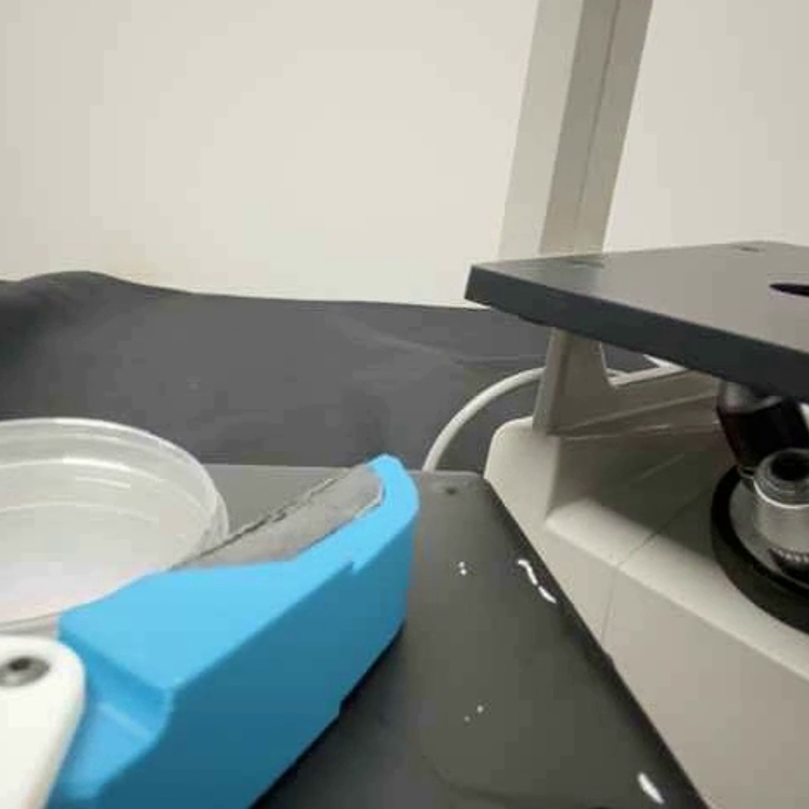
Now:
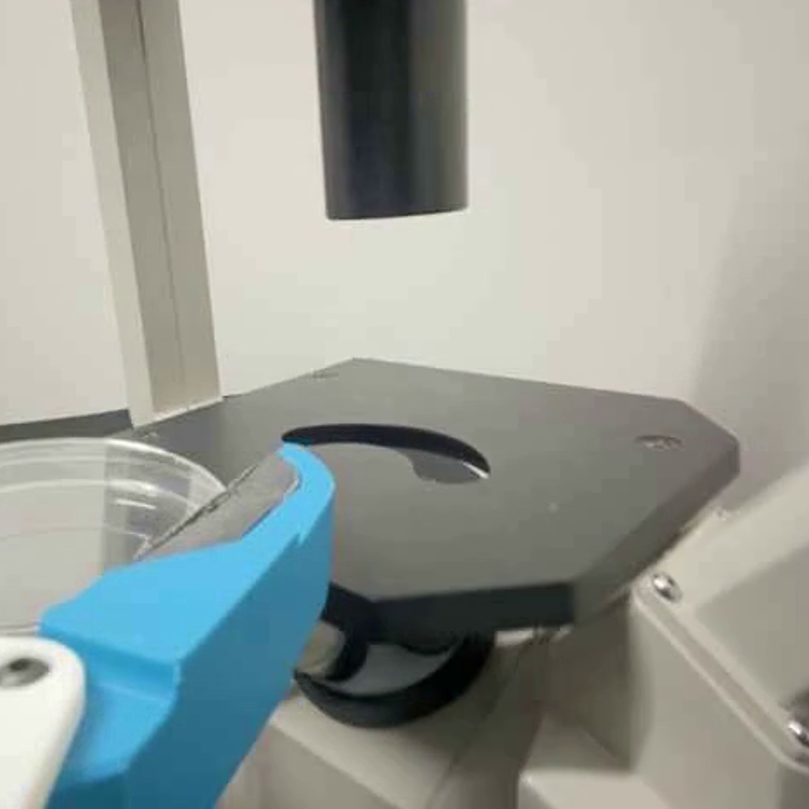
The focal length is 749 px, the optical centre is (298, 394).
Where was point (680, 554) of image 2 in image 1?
out of view
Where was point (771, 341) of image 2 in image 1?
out of view
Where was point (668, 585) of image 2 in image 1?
out of view
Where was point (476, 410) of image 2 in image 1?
out of view
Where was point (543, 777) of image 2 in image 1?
out of view
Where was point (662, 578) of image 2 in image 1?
out of view
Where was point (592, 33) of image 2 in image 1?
out of view
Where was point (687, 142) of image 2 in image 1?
out of view
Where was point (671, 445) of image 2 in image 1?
out of view
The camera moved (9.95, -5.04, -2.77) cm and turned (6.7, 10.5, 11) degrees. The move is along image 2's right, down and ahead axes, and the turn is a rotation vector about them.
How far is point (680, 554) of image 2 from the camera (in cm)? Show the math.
In image 1: out of view, so can't triangulate
Estimated depth ≈ 19.1 cm
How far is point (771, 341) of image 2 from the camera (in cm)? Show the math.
In image 1: out of view, so can't triangulate
Estimated depth ≈ 37.1 cm
